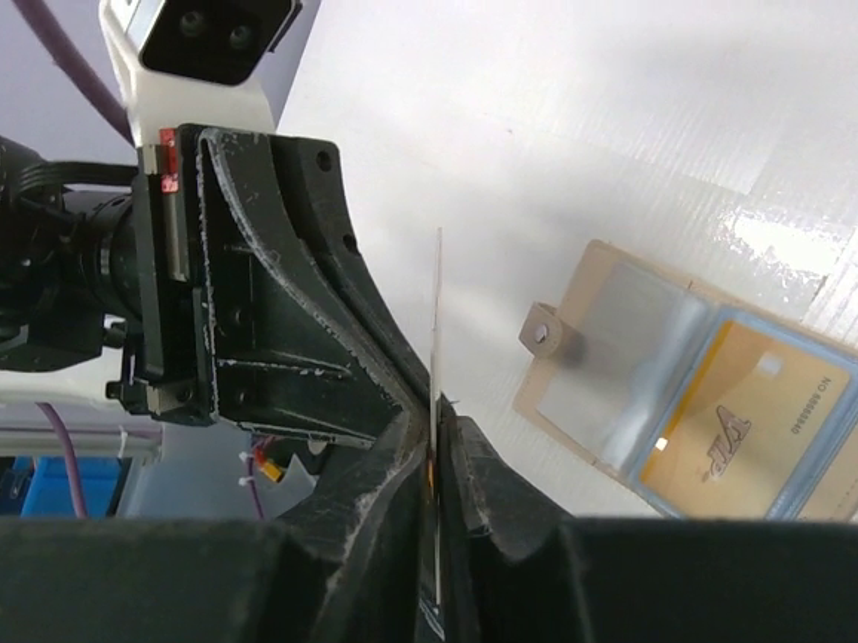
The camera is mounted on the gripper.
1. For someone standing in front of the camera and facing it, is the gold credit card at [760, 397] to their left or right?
left
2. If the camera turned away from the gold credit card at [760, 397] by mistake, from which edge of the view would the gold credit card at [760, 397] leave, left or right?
right
